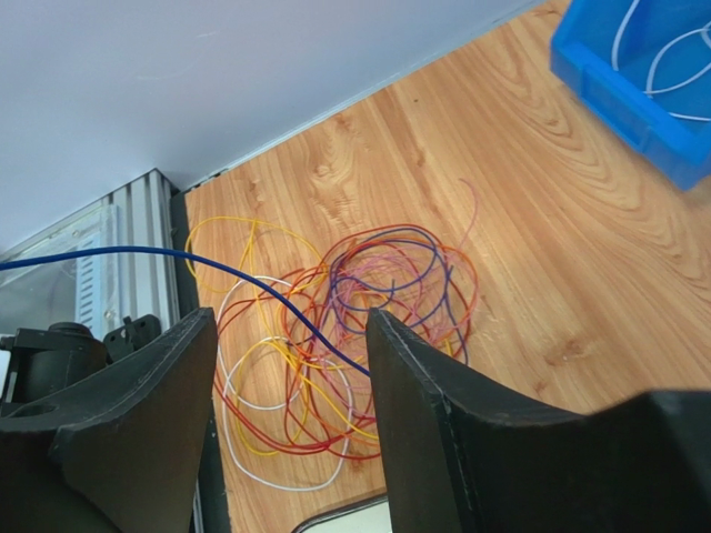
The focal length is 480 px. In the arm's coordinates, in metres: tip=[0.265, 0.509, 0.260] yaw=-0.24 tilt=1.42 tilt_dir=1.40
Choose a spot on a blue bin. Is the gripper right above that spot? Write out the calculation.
Blue bin: at (673, 47)
Spot straight below the gripper: (430, 443)
Error right in the picture ≈ 0.242 m
Error up in the picture ≈ 0.290 m
Picture right, in the arm's axes = (cos(yaw), sin(yaw)) = (cos(-0.24), sin(-0.24)) = (0.971, -0.238)
Picture up, in the arm's axes = (-sin(yaw), cos(yaw)) = (0.238, 0.971)
Move = error right × picture right + error up × picture up = 0.242 × (0.971, -0.238) + 0.290 × (0.238, 0.971) = (0.304, 0.224) m
New position = tip + move = (0.265, 0.509) + (0.304, 0.224) = (0.569, 0.733) m
Length of the move = √(0.304² + 0.224²) = 0.378 m
Lined up (within 0.02 m)? 0.378 ≥ 0.02, so no
